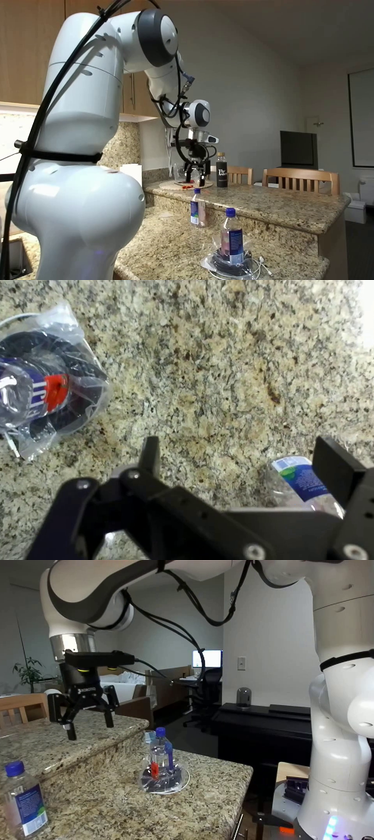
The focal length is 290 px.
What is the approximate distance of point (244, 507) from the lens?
41.8 centimetres

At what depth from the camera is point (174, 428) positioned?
38.9 centimetres

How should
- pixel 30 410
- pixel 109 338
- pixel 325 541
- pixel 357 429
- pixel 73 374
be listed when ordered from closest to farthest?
pixel 325 541 → pixel 30 410 → pixel 73 374 → pixel 109 338 → pixel 357 429

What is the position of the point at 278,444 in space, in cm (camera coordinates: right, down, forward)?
(12.7, 3.4, 40.1)

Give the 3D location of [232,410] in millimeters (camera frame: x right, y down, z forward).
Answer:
(62, -13, 388)

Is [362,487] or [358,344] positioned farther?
[358,344]

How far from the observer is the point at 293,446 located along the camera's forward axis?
15.87 inches

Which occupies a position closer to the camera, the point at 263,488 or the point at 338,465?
the point at 338,465

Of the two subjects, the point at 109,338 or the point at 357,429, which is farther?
the point at 357,429

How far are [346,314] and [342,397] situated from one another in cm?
10.9

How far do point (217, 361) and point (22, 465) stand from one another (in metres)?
0.301

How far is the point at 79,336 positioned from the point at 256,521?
12.70 inches

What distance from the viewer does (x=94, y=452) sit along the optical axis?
1.284 ft

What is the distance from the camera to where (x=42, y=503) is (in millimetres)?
405

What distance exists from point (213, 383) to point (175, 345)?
0.070 m

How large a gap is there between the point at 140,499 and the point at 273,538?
0.150ft

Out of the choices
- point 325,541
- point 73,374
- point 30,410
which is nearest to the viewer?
point 325,541

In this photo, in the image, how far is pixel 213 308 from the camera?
35.9 cm

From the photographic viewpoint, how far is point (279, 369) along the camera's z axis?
14.94 inches

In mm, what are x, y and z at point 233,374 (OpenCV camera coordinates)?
(62, -61, 378)

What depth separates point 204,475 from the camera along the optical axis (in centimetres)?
40.6

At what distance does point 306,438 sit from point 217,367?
0.162 metres

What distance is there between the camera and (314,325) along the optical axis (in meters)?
0.370
